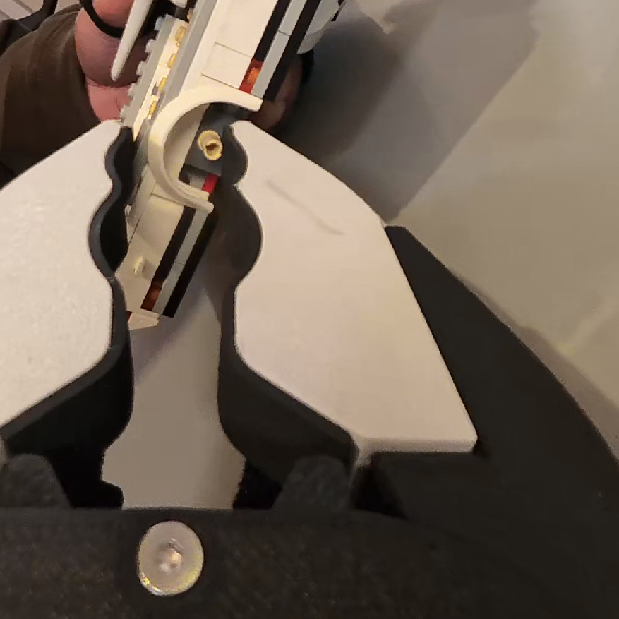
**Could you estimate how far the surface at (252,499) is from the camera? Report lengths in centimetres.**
Roughly 18.6 centimetres from the viewpoint.

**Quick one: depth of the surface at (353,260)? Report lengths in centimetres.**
Approximately 9.2 centimetres.

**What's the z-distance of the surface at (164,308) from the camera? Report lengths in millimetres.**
The surface at (164,308) sits about 155 millimetres away.

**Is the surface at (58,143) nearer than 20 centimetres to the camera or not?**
no

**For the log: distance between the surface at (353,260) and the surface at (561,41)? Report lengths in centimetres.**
My estimate is 13.1 centimetres.

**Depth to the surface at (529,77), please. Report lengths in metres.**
It's 0.179 metres away.

